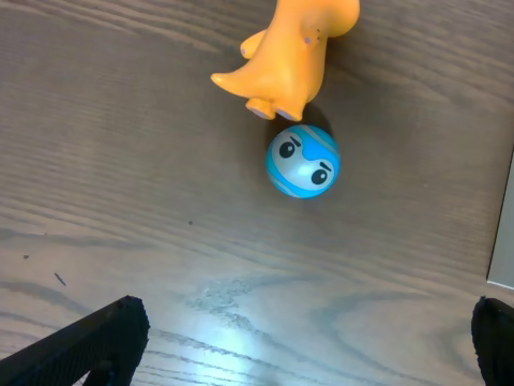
Operator: right or left: the orange dinosaur position relative to gripper in the photo?
a. left b. right
Robot: a. left
Operator: Toward the orange dinosaur in the image: is the blue face ball moved up or down?
a. up b. down
Robot: a. up
